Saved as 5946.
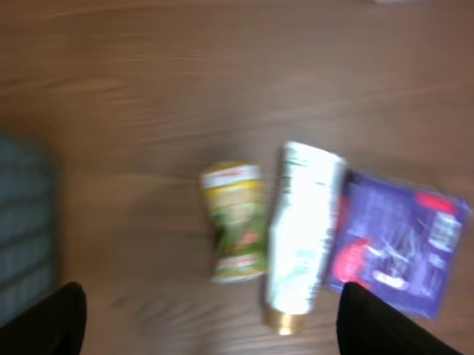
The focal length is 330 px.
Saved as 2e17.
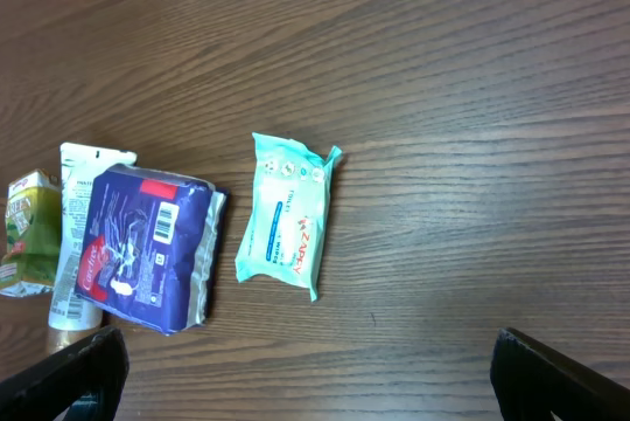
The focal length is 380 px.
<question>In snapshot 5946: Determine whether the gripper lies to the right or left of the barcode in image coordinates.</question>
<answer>left</answer>
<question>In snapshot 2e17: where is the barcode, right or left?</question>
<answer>left</answer>
